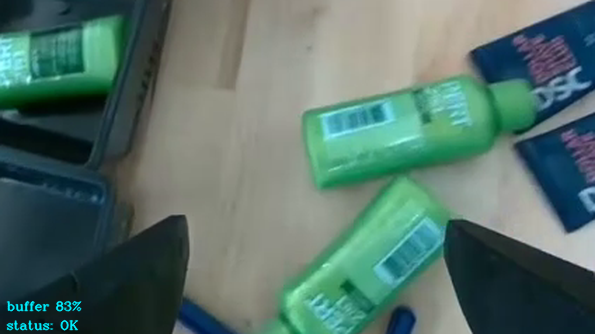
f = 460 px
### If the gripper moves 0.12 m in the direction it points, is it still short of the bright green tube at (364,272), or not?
nope

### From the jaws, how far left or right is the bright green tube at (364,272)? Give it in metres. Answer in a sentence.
Relative to the jaws, the side-to-side position of the bright green tube at (364,272) is 0.027 m right.

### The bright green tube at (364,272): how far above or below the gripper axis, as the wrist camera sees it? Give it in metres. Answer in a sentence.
On the wrist cam picture, the bright green tube at (364,272) is away from where the fingers aim, vertically, by 0.056 m down.

